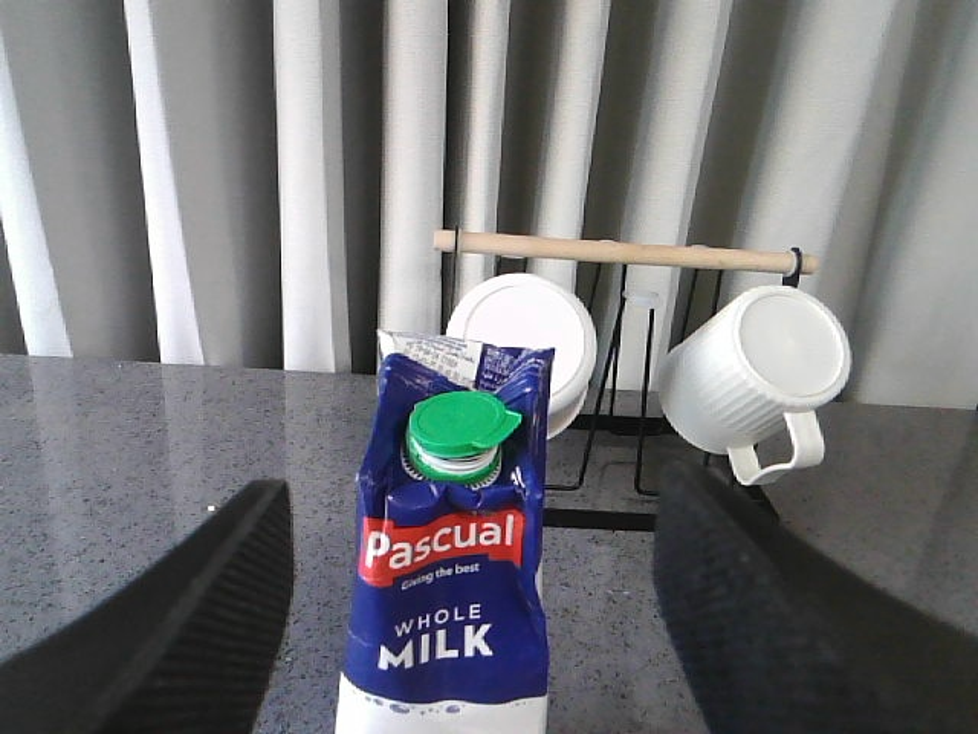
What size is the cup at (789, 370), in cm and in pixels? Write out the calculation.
Physical span ≈ 11.4 cm
Opposite edges: (697, 446), (841, 328)
Span in pixels = √((841 − 697)² + (446 − 328)²) = 186 px
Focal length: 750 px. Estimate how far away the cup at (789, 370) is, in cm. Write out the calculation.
Distance from the camera = focal length × physical span ÷ span in pixels = 750 × 11.4 ÷ 186 = 46.0 cm
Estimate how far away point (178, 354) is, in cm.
66.8
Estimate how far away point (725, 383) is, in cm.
43.1
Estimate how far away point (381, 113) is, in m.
0.606
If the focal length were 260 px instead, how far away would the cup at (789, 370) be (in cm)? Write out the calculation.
Distance from the camera = focal length × physical span ÷ span in pixels = 260 × 11.4 ÷ 186 = 15.9 cm
